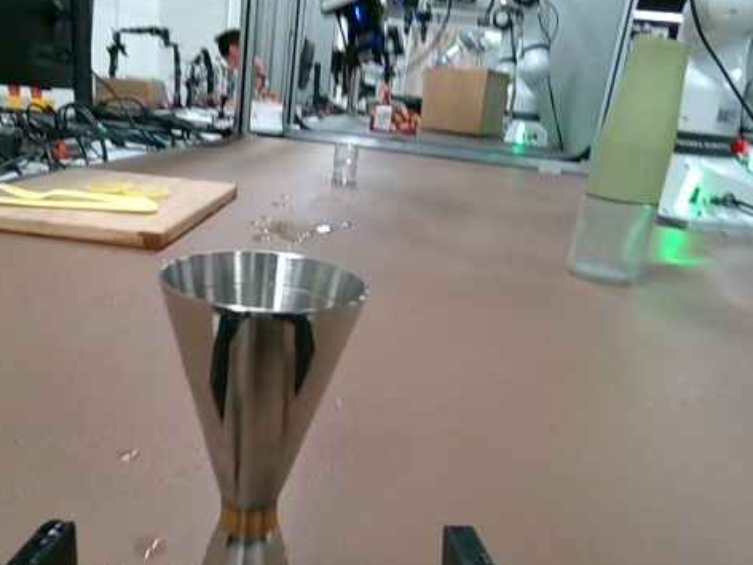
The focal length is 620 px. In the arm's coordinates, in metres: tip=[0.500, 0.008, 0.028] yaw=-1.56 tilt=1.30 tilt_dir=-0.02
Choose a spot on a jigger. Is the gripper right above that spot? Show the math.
Jigger: at (260, 327)
Where the gripper would land: (261, 535)
Offset right in the image ≈ -0.002 m
Offset up in the image ≈ -0.016 m (measured in the arm's xy plane; from this camera angle, the point appears above the landing spot)
Image right, in the arm's axes = (cos(yaw), sin(yaw)) = (cos(-1.56), sin(-1.56)) = (0.011, -1.000)
Image up, in the arm's axes = (-sin(yaw), cos(yaw)) = (1.000, 0.011)
Move = offset right * image right + offset up * image up = -0.002 * (0.011, -1.000) + (-0.016) * (1.000, 0.011) = (-0.016, 0.002) m
Goal = tip + move = (0.500, 0.008) + (-0.016, 0.002) = (0.484, 0.010) m
Length of the move = sqrt((-0.016)^2 + 0.002^2) = 0.016 m
Lined up (within 0.02 m)? 0.016 < 0.02, so yes
